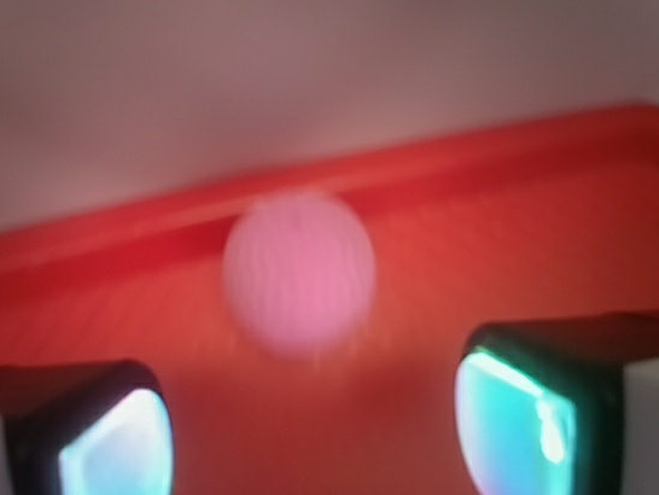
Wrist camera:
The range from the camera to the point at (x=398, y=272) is 12.8 centimeters.
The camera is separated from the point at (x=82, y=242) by 10.6 centimeters.
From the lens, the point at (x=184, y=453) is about 10.7 centimeters away.
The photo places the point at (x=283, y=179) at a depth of 11.7 centimeters.
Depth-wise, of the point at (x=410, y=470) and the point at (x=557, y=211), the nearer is the point at (x=410, y=470).
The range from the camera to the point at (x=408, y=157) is 12.4 centimeters.
